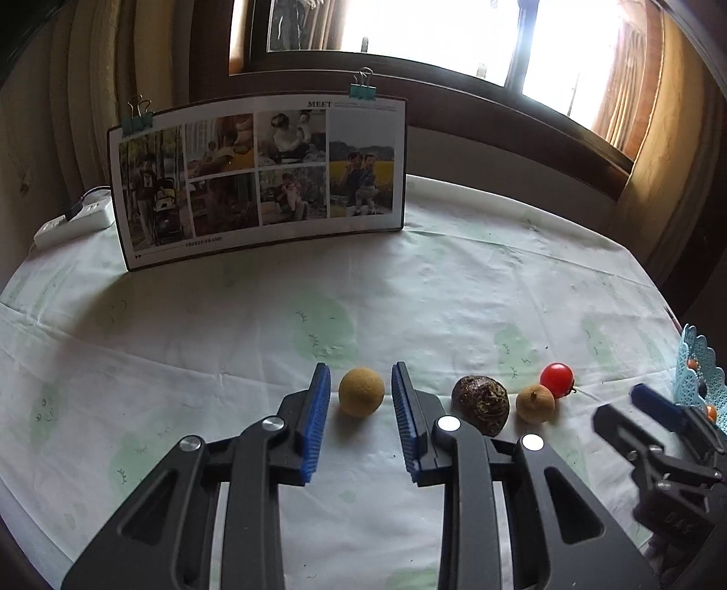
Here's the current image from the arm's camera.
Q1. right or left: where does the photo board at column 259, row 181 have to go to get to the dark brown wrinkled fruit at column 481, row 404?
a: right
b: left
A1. a

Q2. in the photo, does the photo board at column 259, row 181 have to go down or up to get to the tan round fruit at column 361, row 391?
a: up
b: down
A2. b

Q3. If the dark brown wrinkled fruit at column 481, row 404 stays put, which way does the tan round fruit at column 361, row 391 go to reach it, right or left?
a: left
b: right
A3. b

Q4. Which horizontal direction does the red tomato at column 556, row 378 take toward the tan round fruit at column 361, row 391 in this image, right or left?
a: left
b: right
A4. a

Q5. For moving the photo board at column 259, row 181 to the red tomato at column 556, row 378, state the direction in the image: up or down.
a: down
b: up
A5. a

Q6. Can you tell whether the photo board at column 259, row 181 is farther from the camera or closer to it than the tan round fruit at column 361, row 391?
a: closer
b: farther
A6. b

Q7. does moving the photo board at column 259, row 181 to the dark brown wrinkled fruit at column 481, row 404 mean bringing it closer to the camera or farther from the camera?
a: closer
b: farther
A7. a

